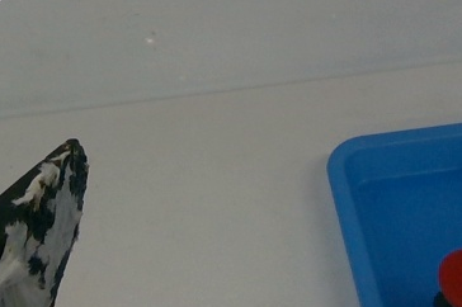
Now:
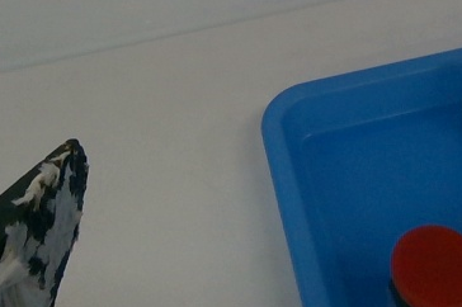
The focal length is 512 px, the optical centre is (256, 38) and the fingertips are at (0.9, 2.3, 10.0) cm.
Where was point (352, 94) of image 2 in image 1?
[405, 148]
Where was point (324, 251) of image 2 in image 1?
[379, 275]
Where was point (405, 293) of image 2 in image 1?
[448, 296]
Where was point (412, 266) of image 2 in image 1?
[454, 276]
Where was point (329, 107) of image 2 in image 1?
[385, 157]
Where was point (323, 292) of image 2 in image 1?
[380, 302]
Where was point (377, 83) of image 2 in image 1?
[427, 141]
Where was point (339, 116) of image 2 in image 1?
[393, 166]
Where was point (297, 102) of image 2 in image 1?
[358, 150]
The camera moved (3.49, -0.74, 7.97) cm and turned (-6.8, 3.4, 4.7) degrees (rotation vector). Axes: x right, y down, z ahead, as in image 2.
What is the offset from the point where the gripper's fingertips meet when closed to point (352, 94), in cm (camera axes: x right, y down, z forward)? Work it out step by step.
Match in image 1: (405, 148)
Lens distortion: small
With the camera's turn undone = (405, 148) rotated by (6.8, -3.4, -4.7) degrees = (376, 74)
Shift in x = 376 - 352 = 24 px
Pixels from centre = 376 - 256 = 120 px
Depth = (focal length × move right - pixels from centre × move ahead) / shift = (512 × 3.49 - 120 × 7.97) / 24 = (1786.88 - 956.4) / 24 = 830.48 / 24 = 34.6 cm
Right of the camera = (x - centre x) × depth / focal length = (352 - 256) × 34.6 / 512 = 6.5 cm
Down from the camera = (y - centre y) × depth / focal length = (94 - 38) × 34.6 / 512 = 3.8 cm
From the fingertips = (right, down, depth) - fingertips = (6.5, 3.8, 34.6) - (0.9, 2.3, 10.0) = (5.6, 1.5, 24.6) cm
Would closing now pinch that exact spot? no
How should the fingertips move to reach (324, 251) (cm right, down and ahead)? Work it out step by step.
Match in image 1: (379, 275)
Lens distortion: small
With the camera's turn undone = (379, 275) rotated by (6.8, -3.4, -4.7) degrees = (358, 193)
Shift in y = 193 - 251 = -58 px
Pixels from centre = 193 - 38 = 155 px
Depth = (focal length × move down - pixels from centre × move ahead) / shift = (512 × (-0.74) - 155 × 7.97) / (-58) = (-378.88 - 1235.35) / (-58) = -1614.23 / (-58) = 27.8 cm
Right of the camera = (x - centre x) × depth / focal length = (324 - 256) × 27.8 / 512 = 3.7 cm
Down from the camera = (y - centre y) × depth / focal length = (251 - 38) × 27.8 / 512 = 11.6 cm
From the fingertips = (right, down, depth) - fingertips = (3.7, 11.6, 27.8) - (0.9, 2.3, 10.0) = (2.8, 9.3, 17.8) cm
Would closing now pinch that exact spot? no
